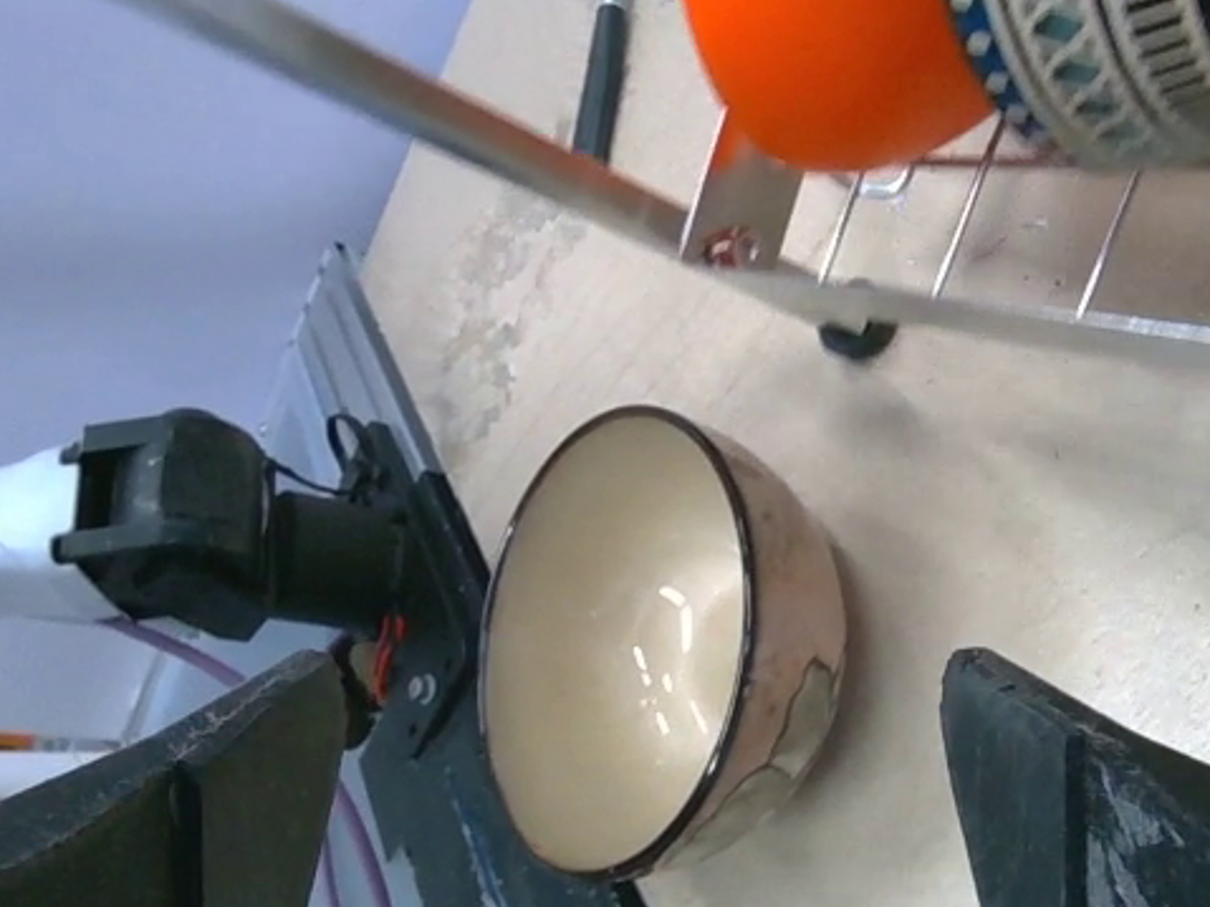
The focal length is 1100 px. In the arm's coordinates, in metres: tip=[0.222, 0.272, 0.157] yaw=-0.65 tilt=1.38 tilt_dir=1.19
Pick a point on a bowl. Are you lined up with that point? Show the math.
Bowl: pixel (660, 678)
Going straight down, the gripper lands at: (1200, 763)
Gap right in the picture ≈ -0.163 m
Gap up in the picture ≈ 0.046 m
Picture right, in the arm's axes = (cos(yaw), sin(yaw)) = (cos(-0.65), sin(-0.65)) = (0.796, -0.605)
Picture up, in the arm's axes = (-sin(yaw), cos(yaw)) = (0.605, 0.796)
Move = gap right × picture right + gap up × picture up = -0.163 × (0.796, -0.605) + 0.046 × (0.605, 0.796) = (-0.102, 0.135) m
Target = tip + move = (0.222, 0.272) + (-0.102, 0.135) = (0.120, 0.407) m
Distance to move = √((-0.102)² + 0.135²) = 0.169 m
Lined up (within 0.02 m)? 0.169 ≥ 0.02, so no
